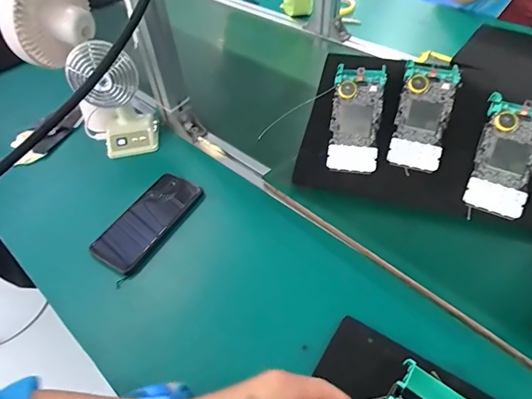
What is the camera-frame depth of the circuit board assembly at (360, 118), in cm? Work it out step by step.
Edges: (362, 67), (350, 172)
True size parallel to the image plane ≈ 14.9 cm
Size in the image = √((362 − 350)² + (172 − 67)²) = 106 px
Focal length ≈ 360 px
Distance = focal length × true size ÷ size in the image = 360 × 14.9 ÷ 106 = 50.6 cm
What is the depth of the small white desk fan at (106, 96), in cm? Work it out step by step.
Edges: (85, 41), (141, 154)
True size parallel to the image plane ≈ 19.2 cm
Size in the image = √((141 − 85)² + (154 − 41)²) = 126 px
Distance = focal length × true size ÷ size in the image = 360 × 19.2 ÷ 126 = 54.9 cm
